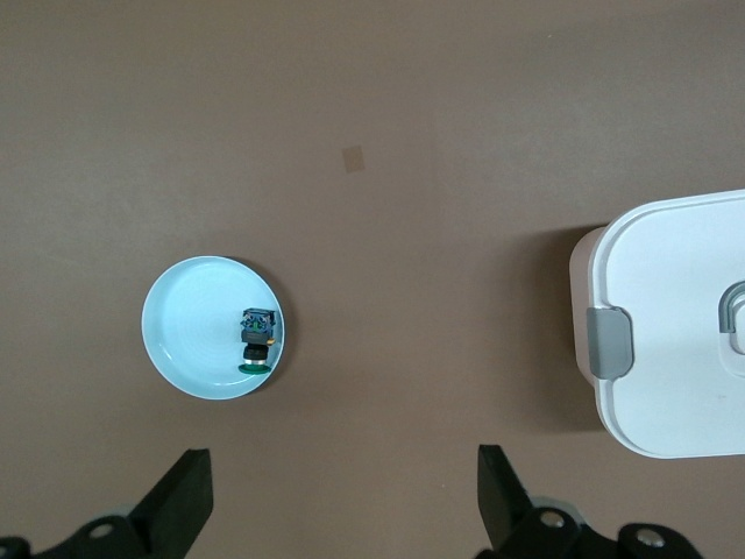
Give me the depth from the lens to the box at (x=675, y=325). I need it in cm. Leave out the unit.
39.1

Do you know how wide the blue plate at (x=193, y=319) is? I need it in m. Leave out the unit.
0.184

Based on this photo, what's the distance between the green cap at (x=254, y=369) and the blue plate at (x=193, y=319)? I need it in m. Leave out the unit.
0.111

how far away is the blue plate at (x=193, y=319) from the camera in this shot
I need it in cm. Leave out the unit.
58.3

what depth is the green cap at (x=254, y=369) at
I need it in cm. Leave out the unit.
55.0

